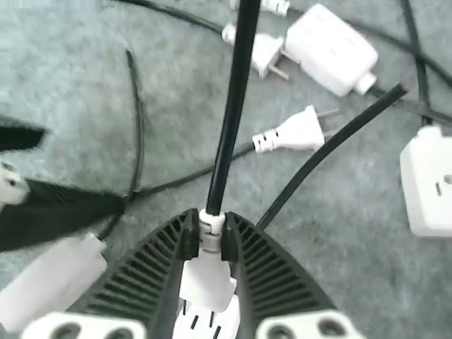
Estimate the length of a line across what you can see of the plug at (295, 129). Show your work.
Actual size ≈ 2.0 cm
Edges: (289, 118), (306, 148)
Size in pixels = √((306 − 289)² + (148 − 118)²) = 34 px
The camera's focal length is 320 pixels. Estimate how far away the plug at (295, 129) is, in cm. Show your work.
Distance = focal length × actual size / size in pixels = 320 × 2.0 / 34 = 18.8 cm
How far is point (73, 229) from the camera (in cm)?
14.4
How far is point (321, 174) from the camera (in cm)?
18.6
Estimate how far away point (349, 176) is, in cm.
18.4
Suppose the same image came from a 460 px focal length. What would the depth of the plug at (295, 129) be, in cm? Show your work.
Distance = focal length × actual size / size in pixels = 460 × 2.0 / 34 = 27.1 cm
